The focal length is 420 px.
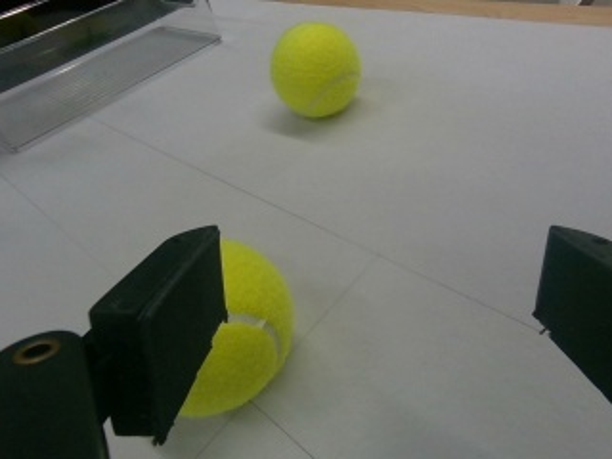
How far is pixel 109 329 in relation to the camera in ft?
0.22

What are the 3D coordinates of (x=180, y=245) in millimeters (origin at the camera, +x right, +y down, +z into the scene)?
(-26, 3, 89)

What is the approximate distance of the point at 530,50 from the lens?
0.33 metres

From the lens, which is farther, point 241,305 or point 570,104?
point 570,104

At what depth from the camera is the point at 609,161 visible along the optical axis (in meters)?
0.22

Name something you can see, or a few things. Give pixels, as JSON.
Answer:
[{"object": "clear plastic bin", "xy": [71, 58]}]

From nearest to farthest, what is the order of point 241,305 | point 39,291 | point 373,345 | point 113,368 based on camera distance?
point 113,368 → point 241,305 → point 373,345 → point 39,291

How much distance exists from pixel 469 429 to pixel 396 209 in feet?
0.40

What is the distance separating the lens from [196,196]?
290mm

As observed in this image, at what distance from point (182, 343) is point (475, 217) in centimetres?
18.0

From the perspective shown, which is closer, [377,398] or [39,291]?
[377,398]

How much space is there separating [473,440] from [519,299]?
0.214 feet

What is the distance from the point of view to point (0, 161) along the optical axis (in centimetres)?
40.0

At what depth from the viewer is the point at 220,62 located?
457 millimetres

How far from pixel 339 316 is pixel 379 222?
0.06 meters

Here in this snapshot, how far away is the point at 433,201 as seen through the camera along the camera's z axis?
0.756ft

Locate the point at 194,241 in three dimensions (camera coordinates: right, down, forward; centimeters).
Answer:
(-2.4, 0.3, 9.1)

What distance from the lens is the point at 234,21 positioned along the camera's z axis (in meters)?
0.55
